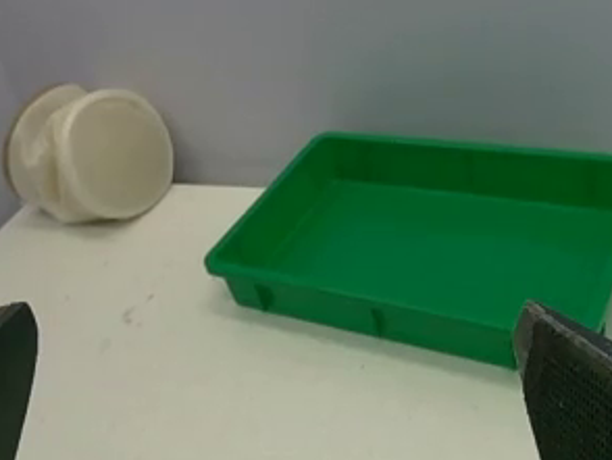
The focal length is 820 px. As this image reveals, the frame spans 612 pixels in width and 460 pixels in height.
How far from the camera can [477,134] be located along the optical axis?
2.849 ft

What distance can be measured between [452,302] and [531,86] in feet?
0.766

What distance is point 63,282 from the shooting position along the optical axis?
935 mm

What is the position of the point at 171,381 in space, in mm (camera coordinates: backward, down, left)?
(-758, 140, 124)

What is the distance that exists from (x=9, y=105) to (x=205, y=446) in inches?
25.84

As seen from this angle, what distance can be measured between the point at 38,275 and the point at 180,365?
0.277 m

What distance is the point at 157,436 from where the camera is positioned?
709 mm

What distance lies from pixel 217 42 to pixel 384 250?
314 mm

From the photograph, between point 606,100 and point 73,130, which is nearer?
point 606,100

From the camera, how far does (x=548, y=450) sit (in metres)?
0.135

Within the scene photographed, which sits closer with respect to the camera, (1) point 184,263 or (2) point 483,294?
(2) point 483,294

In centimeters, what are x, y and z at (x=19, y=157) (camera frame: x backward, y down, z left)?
(-98.0, -8.9, 34.8)

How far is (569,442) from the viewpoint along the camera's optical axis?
4.89 inches

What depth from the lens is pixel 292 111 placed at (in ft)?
3.123

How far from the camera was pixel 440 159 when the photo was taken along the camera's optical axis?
864 millimetres

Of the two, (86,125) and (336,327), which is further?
(86,125)

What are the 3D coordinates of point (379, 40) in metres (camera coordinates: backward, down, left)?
(-0.847, -0.197, -0.076)

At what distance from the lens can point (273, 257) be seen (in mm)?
867

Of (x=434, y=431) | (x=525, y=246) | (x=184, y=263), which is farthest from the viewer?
(x=184, y=263)

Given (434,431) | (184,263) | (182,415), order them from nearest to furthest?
(434,431) < (182,415) < (184,263)

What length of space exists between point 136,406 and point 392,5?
46.0 centimetres

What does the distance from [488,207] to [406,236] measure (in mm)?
89

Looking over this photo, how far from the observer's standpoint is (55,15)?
1.015 m
